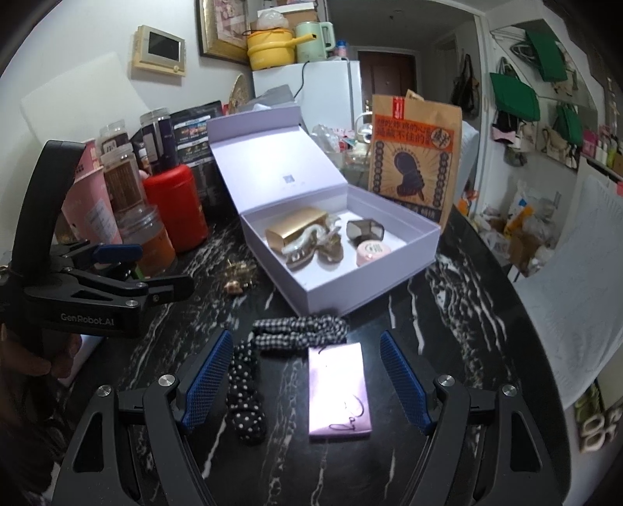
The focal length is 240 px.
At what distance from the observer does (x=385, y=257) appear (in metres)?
0.253

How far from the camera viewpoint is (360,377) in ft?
0.612

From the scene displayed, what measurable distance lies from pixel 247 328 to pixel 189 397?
0.196 m

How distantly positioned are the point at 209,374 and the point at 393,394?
16.8 centimetres

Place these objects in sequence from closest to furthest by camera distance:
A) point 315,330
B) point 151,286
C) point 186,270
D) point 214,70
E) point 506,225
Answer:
point 151,286, point 315,330, point 186,270, point 214,70, point 506,225

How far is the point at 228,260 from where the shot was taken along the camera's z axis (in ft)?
1.228

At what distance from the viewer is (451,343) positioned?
214mm

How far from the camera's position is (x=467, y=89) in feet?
4.250

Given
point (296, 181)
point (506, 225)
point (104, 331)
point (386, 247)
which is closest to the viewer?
point (104, 331)

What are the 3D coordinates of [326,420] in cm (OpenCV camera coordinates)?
(1.6, 12.1, 15.9)

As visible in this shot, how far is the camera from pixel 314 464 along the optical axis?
140mm

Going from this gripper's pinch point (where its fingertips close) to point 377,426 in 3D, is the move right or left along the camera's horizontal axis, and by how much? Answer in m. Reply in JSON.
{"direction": "right", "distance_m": 0.058}

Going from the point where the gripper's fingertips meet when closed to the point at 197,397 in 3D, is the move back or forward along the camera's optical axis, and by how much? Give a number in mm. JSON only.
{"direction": "back", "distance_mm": 57}

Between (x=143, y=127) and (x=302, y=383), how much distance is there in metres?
0.445

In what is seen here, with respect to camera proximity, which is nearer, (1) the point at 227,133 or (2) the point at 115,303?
(2) the point at 115,303

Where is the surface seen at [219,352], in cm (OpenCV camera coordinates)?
(-3.9, 3.9, 9.8)

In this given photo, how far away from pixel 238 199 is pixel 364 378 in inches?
13.13

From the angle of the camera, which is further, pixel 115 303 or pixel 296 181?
pixel 296 181

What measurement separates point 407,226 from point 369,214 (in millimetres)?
87

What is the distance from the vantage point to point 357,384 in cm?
18.1

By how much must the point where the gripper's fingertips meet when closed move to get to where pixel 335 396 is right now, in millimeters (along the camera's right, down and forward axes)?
(22, 70, 47)

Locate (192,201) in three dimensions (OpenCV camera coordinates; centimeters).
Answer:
(-20.3, -11.5, 38.2)

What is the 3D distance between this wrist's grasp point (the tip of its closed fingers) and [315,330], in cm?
9.9

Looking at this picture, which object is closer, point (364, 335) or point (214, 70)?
point (364, 335)

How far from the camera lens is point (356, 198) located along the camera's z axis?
439 mm

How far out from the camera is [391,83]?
2736 mm

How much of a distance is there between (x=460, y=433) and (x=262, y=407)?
0.179m
